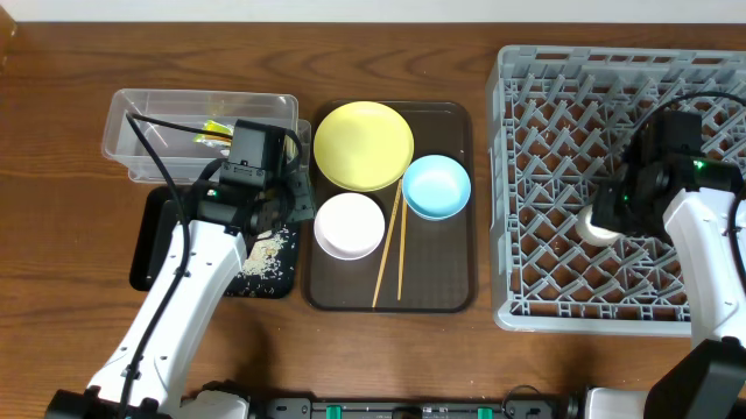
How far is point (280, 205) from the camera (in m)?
0.655
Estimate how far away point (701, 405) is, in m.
0.415
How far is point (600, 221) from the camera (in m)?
0.726
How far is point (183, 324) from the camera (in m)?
0.456
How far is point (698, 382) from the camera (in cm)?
41.1
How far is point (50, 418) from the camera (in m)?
0.399
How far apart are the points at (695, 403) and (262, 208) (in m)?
0.421
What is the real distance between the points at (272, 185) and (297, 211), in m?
0.066
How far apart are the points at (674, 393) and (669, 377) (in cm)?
1.6
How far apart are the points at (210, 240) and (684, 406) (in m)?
0.431
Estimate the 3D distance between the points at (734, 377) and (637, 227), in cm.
32.9
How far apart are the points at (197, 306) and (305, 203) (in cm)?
26.0
